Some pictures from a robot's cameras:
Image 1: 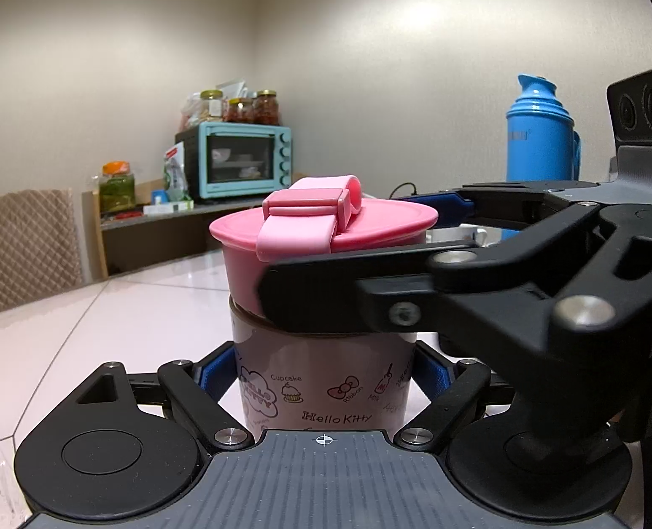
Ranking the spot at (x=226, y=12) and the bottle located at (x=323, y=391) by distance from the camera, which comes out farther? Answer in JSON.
{"estimate": "spot at (x=226, y=12)"}
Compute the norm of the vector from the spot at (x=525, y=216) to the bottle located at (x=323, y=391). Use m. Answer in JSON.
{"estimate_m": 0.115}
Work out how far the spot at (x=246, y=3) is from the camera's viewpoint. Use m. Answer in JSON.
{"estimate_m": 1.259}
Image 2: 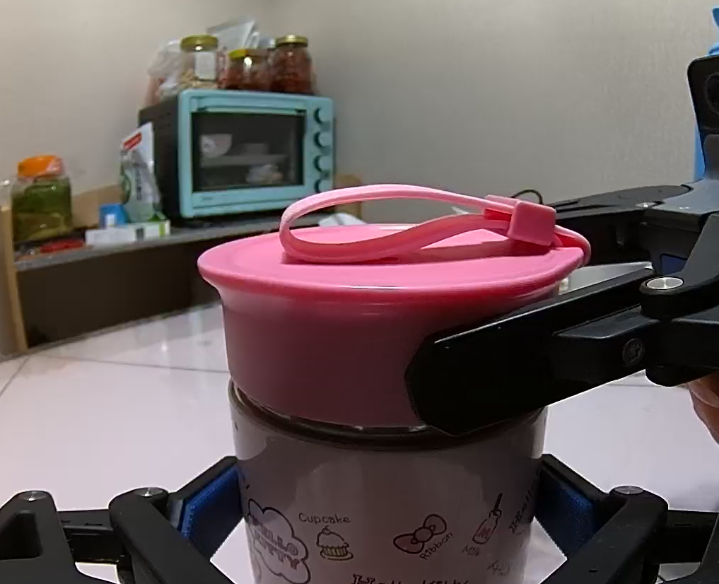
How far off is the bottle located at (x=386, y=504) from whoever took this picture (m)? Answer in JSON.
{"estimate_m": 0.096}
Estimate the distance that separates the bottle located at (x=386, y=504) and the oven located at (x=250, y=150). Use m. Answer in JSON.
{"estimate_m": 1.275}
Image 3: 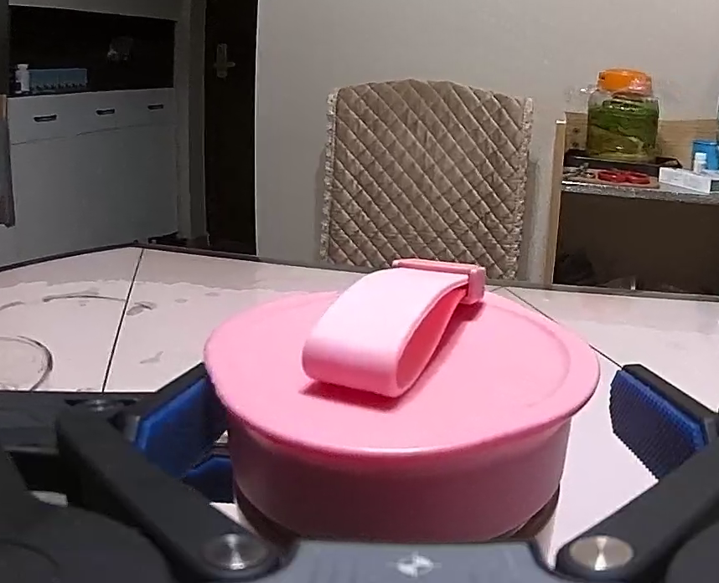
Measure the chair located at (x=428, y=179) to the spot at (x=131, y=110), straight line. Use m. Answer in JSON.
{"estimate_m": 2.048}
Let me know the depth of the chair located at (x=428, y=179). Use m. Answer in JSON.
{"estimate_m": 1.280}
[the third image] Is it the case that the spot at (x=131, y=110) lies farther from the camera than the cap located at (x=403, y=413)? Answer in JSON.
{"estimate": true}
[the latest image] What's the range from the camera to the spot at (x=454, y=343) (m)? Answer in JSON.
{"estimate_m": 0.143}
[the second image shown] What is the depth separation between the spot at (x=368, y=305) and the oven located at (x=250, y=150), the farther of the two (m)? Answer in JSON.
{"estimate_m": 1.189}
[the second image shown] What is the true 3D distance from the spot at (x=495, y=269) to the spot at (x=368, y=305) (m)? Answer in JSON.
{"estimate_m": 0.032}
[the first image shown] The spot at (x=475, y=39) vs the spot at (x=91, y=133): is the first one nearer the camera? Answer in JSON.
{"estimate": true}
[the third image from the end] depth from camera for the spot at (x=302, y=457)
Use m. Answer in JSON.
{"estimate_m": 0.055}
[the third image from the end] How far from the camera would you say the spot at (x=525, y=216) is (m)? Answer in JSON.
{"estimate_m": 0.124}
